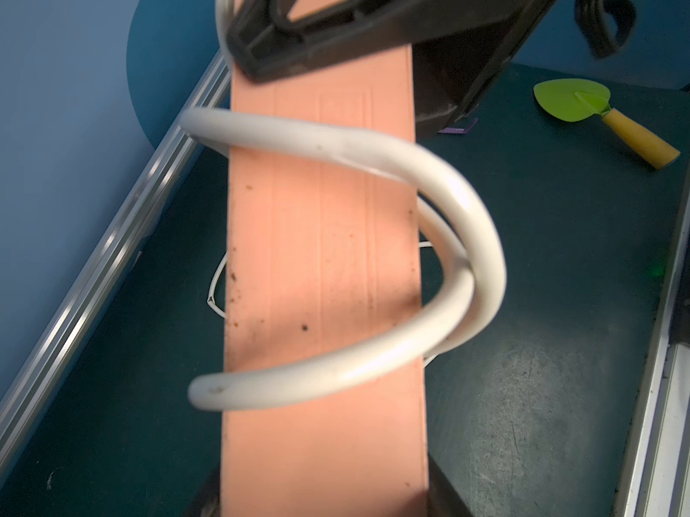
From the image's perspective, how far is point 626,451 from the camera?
1.153 ft

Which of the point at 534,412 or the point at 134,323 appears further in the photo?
the point at 134,323

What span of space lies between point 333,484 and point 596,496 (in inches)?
17.66

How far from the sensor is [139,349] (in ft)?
1.340

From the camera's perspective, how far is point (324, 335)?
6.8 cm

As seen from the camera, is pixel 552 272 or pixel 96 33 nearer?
pixel 96 33

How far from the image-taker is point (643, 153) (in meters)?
0.448

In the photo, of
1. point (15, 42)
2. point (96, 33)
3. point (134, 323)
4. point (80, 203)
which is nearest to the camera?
point (15, 42)

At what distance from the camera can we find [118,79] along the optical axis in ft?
1.195

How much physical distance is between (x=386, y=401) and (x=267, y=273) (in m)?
0.040

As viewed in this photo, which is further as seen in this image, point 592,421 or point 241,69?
point 592,421

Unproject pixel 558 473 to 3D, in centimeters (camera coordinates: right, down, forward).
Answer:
(24.8, 23.6, 34.7)

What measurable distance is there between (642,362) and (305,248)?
1.638ft

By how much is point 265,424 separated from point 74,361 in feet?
1.734

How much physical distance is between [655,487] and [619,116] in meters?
0.448

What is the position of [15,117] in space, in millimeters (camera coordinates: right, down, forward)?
(-343, -138, 281)

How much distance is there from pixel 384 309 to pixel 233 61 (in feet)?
0.234

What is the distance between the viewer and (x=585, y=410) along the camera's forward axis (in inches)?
14.38

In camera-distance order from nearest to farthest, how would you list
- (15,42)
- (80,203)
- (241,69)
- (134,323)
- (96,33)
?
(241,69), (15,42), (96,33), (80,203), (134,323)

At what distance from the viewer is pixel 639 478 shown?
0.343 metres

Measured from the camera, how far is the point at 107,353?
40.9cm

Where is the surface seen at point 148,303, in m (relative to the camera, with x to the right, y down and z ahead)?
(-0.309, 0.067, 0.428)

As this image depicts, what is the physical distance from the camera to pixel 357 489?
6.6 centimetres
